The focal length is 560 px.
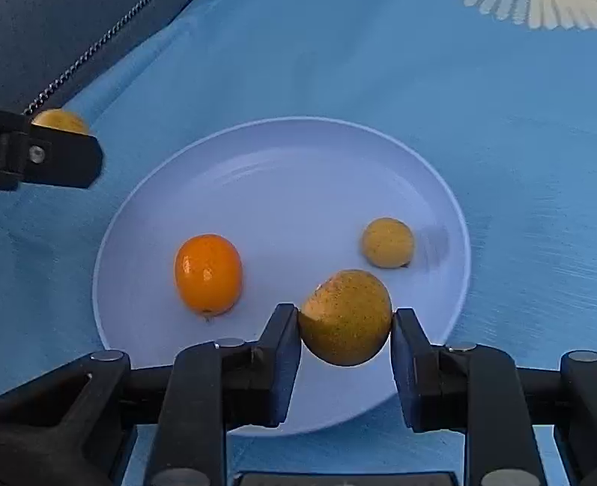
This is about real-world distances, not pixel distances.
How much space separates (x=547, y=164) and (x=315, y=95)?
0.163m

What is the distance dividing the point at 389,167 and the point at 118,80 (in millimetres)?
219

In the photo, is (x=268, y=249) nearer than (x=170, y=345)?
No

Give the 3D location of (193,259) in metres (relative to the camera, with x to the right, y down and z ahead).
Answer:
(-0.052, 0.008, 0.274)

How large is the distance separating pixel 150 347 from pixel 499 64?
299 mm

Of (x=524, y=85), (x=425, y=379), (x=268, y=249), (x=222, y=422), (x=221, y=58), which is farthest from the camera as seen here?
(x=221, y=58)

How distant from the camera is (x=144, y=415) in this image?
9.3 cm

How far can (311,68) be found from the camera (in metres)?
0.395

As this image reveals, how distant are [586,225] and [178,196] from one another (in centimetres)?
23.7

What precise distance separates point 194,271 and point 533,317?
0.169 metres

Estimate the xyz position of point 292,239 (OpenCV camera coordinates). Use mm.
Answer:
(-3, -2, 306)

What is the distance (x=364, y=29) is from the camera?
0.411m

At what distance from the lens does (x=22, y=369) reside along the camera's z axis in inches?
10.89

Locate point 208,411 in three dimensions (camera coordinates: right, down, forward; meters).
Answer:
(-0.013, 0.024, 0.078)

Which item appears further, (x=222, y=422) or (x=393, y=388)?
(x=393, y=388)

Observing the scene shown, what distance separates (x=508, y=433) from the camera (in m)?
0.069

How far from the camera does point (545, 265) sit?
0.276 metres

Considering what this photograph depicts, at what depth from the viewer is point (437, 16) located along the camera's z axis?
1.334 ft

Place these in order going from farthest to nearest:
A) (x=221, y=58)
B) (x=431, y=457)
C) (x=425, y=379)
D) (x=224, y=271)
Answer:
(x=221, y=58), (x=224, y=271), (x=431, y=457), (x=425, y=379)

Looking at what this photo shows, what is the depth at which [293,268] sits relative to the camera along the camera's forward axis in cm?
29.5

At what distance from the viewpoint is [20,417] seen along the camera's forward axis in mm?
78

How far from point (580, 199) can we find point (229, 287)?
20.2 cm

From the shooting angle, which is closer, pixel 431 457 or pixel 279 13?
pixel 431 457
